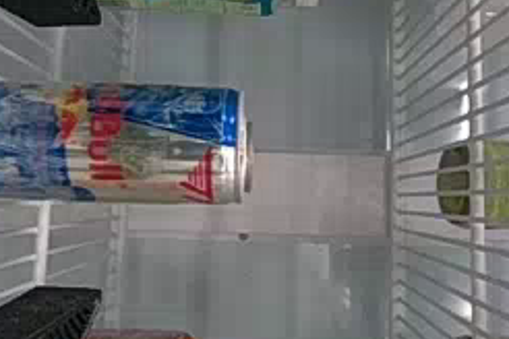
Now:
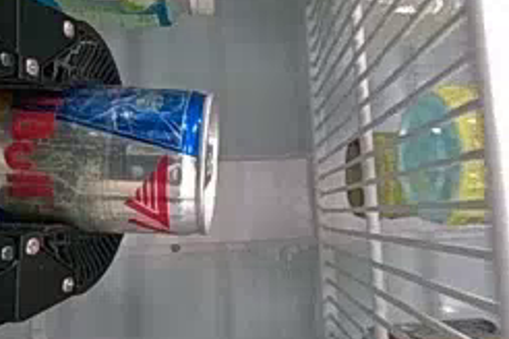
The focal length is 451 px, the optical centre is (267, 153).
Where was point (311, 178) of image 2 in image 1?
[387, 178]
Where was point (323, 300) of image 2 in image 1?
[393, 300]
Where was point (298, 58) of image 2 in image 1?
[381, 55]
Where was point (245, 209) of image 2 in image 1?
[317, 204]
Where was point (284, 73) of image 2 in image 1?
[364, 68]
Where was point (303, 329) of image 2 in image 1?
[366, 327]
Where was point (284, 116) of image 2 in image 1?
[362, 112]
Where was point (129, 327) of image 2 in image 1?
[194, 310]
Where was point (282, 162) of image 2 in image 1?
[357, 159]
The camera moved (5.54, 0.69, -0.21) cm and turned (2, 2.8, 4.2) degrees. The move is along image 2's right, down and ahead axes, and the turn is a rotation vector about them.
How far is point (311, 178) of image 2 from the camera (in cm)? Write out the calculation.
In image 1: (387, 178)
Lens distortion: small
With the camera's turn undone = (387, 178) rotated by (-2, -2.8, -4.2) degrees = (366, 185)
Disparity in x = 366 - 311 = 55 px
Pixels from centre = 366 - 267 = 99 px
Depth = (focal length * move right - pixels from centre * move ahead) / disparity = (451 * 5.54 - 99 * (-0.21)) / 55 = (2498.54 - (-20.79)) / 55 = 2519.33 / 55 = 45.8 cm
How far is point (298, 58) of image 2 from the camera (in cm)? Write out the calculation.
In image 1: (381, 55)
Lens distortion: small
With the camera's turn undone = (381, 55) rotated by (-2, -2.8, -4.2) degrees = (350, 65)
Disparity in x = 350 - 298 = 52 px
Pixels from centre = 350 - 267 = 83 px
Depth = (focal length * move right - pixels from centre * move ahead) / disparity = (451 * 5.54 - 83 * (-0.21)) / 52 = (2498.54 - (-17.43)) / 52 = 2515.97 / 52 = 48.4 cm
